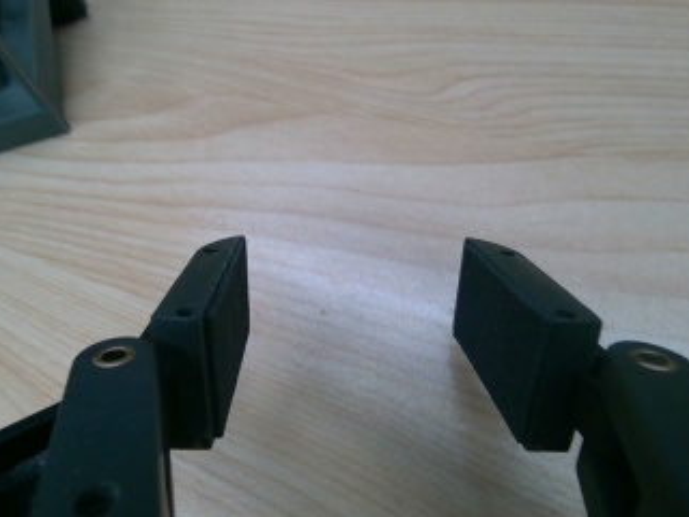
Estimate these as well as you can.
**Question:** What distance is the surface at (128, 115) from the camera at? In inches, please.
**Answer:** The surface at (128, 115) sits about 7.2 in away.

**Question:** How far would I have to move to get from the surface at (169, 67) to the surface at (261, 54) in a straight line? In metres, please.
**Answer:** ~0.041 m

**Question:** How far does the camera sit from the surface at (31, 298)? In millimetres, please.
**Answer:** Around 144 mm.

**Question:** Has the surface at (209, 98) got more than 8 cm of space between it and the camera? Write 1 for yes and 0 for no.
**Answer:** 1

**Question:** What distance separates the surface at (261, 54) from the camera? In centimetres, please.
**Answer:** 18.9 cm, roughly.

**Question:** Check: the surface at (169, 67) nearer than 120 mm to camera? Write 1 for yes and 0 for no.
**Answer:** 0

